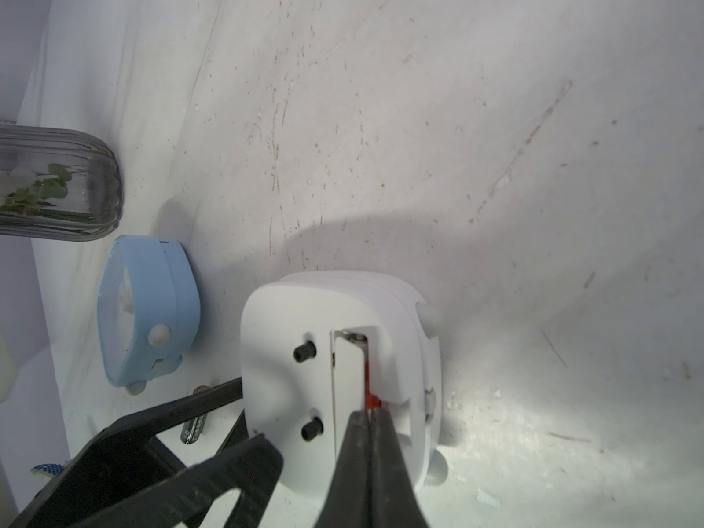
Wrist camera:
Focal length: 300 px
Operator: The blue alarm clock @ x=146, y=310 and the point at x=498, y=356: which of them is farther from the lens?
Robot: the blue alarm clock @ x=146, y=310
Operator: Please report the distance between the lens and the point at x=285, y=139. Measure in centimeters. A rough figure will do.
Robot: 17 cm
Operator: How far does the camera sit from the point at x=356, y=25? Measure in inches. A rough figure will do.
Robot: 5 in
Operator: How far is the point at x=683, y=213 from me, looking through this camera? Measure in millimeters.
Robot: 82 mm
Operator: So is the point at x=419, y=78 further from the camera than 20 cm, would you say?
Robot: no
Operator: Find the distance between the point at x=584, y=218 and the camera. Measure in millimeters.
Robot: 96 mm
